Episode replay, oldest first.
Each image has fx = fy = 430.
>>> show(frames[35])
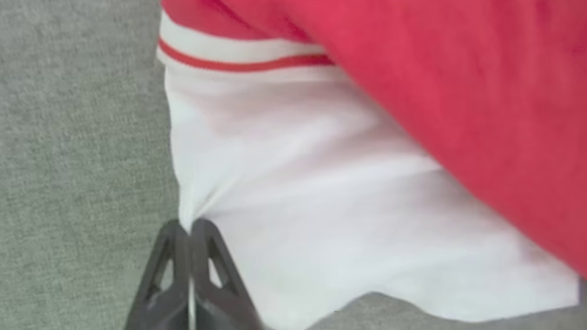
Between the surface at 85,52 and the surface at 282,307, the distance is 9.3 cm.
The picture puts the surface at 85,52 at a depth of 11.2 cm.
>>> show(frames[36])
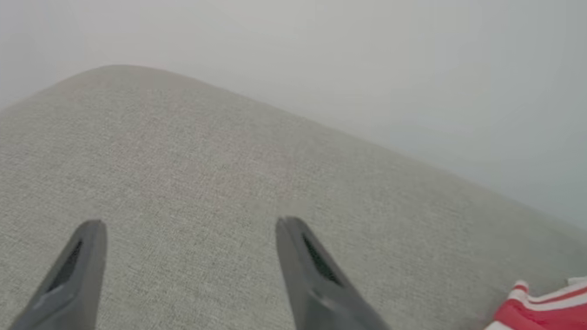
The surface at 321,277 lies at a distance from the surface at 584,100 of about 54.6 cm.
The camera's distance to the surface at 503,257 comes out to 32.2 cm.
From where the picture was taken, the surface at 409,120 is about 56.4 cm away.
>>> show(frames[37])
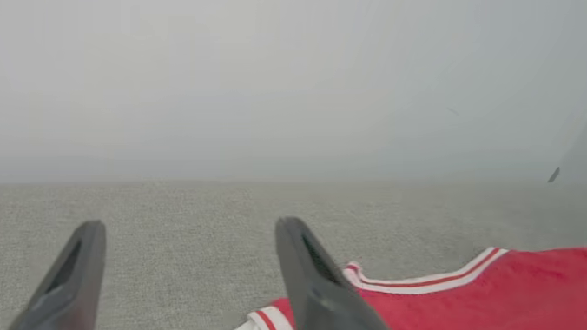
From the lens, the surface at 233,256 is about 31.0 cm away.
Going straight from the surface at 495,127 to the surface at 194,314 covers 56.8 cm.
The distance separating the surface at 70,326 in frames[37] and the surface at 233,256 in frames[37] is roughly 24.5 cm.
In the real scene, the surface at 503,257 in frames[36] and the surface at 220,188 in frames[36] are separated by 19.6 cm, point to point.
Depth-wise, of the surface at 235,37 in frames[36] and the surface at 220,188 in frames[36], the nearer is the surface at 220,188 in frames[36].
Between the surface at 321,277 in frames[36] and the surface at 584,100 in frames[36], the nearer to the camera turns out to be the surface at 321,277 in frames[36].
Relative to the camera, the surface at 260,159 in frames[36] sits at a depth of 33.6 cm.
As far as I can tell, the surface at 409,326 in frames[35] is 15.1 cm from the camera.
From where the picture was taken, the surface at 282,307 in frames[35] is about 12.6 cm away.
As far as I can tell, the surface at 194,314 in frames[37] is 26.2 cm from the camera.
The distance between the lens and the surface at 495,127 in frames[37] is 68.8 cm.
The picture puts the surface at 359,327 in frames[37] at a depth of 7.3 cm.
